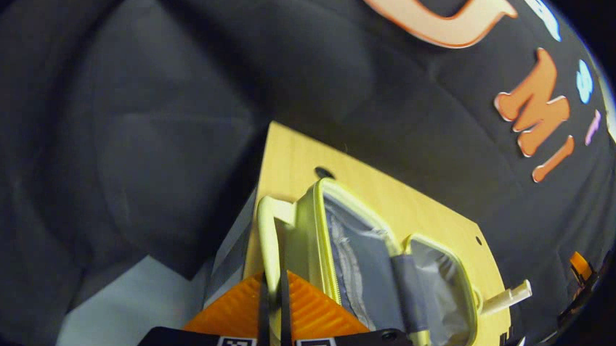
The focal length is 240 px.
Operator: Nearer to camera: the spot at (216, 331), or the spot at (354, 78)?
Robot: spot at (216, 331)
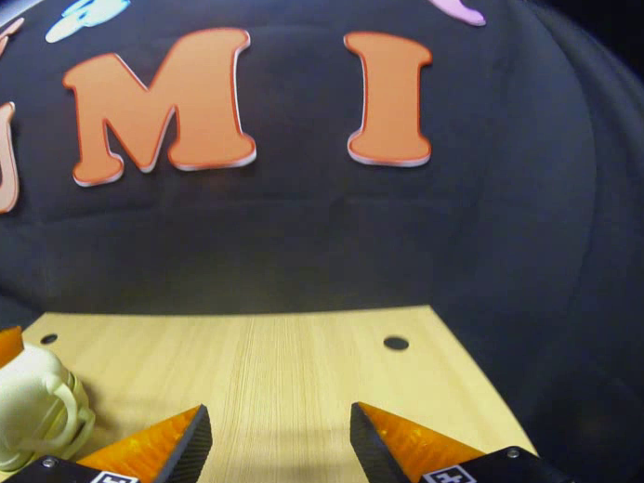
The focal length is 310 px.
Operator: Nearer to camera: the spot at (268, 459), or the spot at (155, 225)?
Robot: spot at (268, 459)
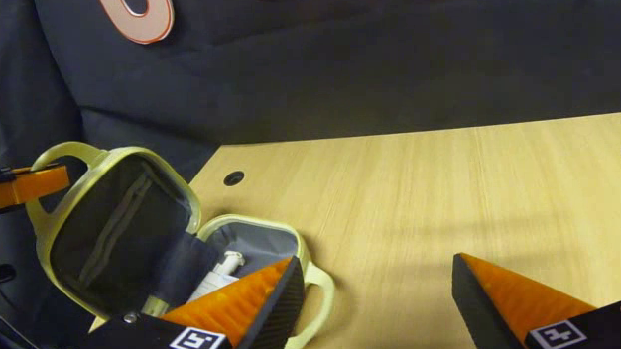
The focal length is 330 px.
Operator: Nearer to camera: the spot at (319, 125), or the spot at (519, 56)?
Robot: spot at (519, 56)
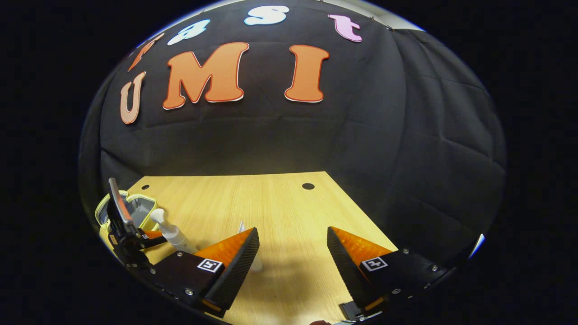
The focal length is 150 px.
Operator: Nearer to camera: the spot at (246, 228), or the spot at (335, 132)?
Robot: spot at (246, 228)
